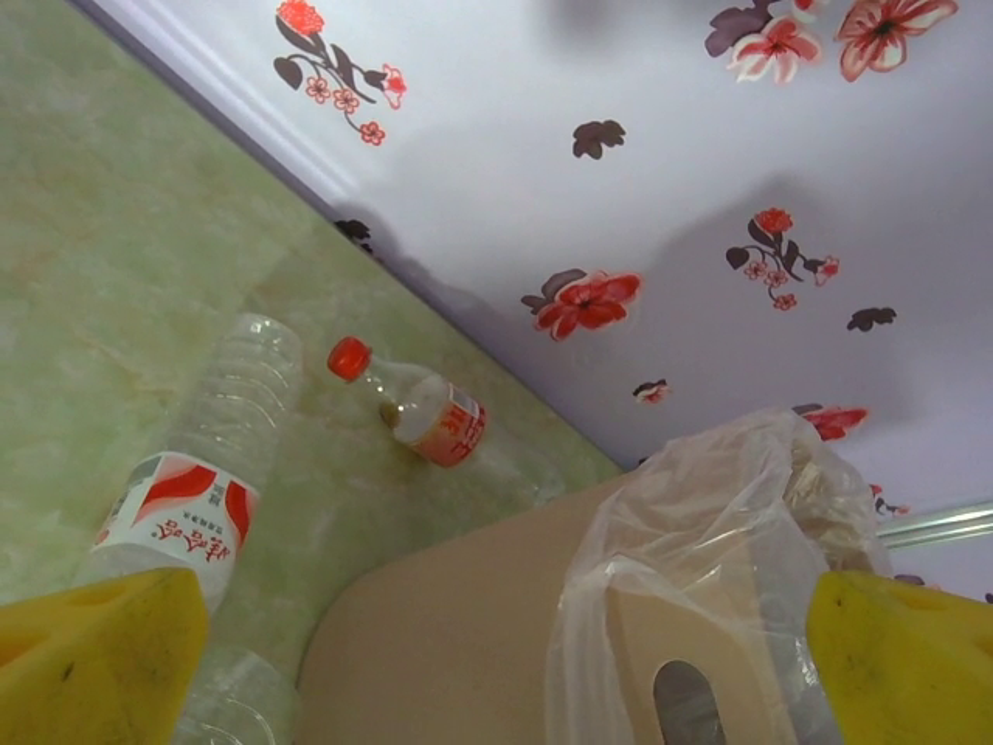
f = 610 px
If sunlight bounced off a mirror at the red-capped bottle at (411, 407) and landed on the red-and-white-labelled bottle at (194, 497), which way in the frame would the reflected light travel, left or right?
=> left
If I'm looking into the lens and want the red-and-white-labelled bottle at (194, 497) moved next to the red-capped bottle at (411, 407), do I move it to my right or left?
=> left
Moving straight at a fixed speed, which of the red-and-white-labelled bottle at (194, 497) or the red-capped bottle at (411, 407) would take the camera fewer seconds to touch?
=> the red-and-white-labelled bottle
